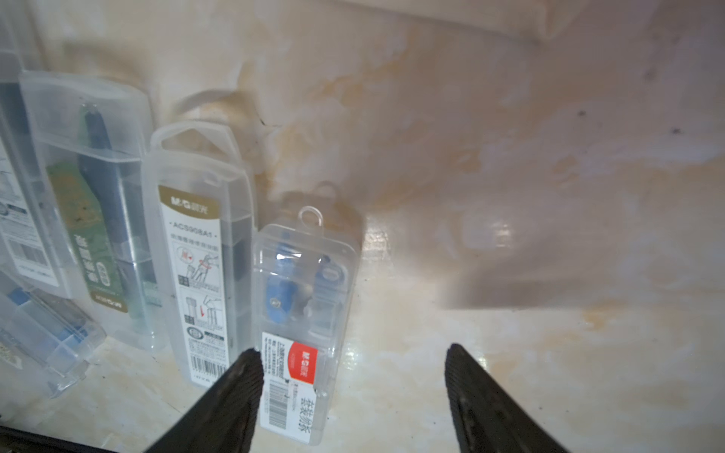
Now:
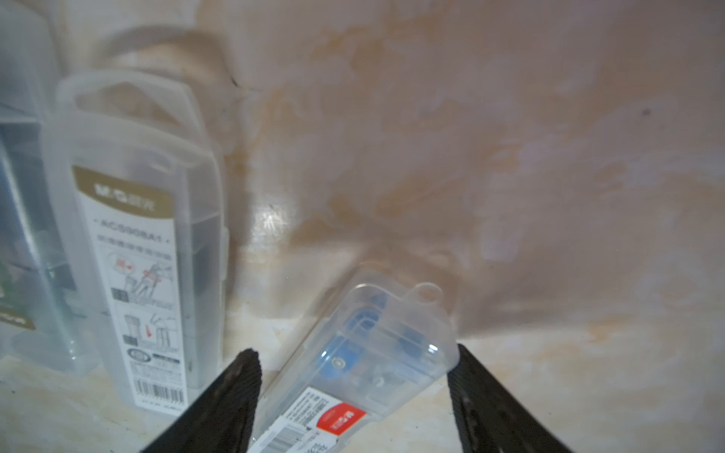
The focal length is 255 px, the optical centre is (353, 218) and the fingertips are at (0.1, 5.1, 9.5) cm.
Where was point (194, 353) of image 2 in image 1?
[234, 331]
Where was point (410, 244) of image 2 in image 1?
[402, 236]
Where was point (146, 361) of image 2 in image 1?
[200, 338]
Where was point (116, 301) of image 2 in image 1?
[181, 286]
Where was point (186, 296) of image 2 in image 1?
[228, 280]
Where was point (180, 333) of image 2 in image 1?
[224, 312]
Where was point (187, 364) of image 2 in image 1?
[229, 341]
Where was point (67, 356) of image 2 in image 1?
[148, 335]
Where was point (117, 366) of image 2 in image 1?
[179, 343]
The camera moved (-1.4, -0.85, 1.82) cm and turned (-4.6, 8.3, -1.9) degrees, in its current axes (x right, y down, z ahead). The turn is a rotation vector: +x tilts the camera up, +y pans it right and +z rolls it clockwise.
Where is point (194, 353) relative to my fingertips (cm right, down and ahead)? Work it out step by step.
In image 1: (234, 331)
Lens distortion: small
Corrected for the turn = (234, 331) rotated by (4.6, -8.3, 1.9) degrees = (187, 311)
Parallax in y = 311 - 353 = -42 px
Pixels from centre = 311 - 218 = 93 px
Depth = (focal length * move down - pixels from centre * move ahead) / parallax = (255 * (-0.85) - 93 * 1.82) / (-42) = (-216.75 - 169.26) / (-42) = -386.01 / (-42) = 9.2 cm
Right of the camera ~ -5.7 cm
Down from the camera ~ 4.5 cm
Offset = (right, down, depth) - fingertips = (-5.7, 4.5, 9.2) - (0.1, 5.1, 9.5) = (-5.8, -0.6, -0.3) cm
Between the fingers? no
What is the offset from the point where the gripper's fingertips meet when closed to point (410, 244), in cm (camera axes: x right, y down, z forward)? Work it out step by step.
In image 1: (402, 236)
Lens distortion: small
Corrected for the turn = (402, 236) rotated by (4.6, -8.3, 1.9) degrees = (364, 216)
Parallax in x = 364 - 410 = -46 px
Pixels from centre = 364 - 353 = 11 px
Depth = (focal length * move right - pixels from centre * move ahead) / parallax = (255 * (-1.4) - 11 * 1.82) / (-46) = (-357 - 20.02) / (-46) = -377.02 / (-46) = 8.2 cm
Right of the camera = (x - centre x) * depth / focal length = (410 - 353) * 8.2 / 255 = 1.8 cm
Down from the camera = (y - centre y) * depth / focal length = (244 - 218) * 8.2 / 255 = 0.8 cm
Offset = (right, down, depth) - fingertips = (1.8, 0.8, 8.2) - (0.1, 5.1, 9.5) = (1.7, -4.3, -1.3) cm
Between the fingers? no
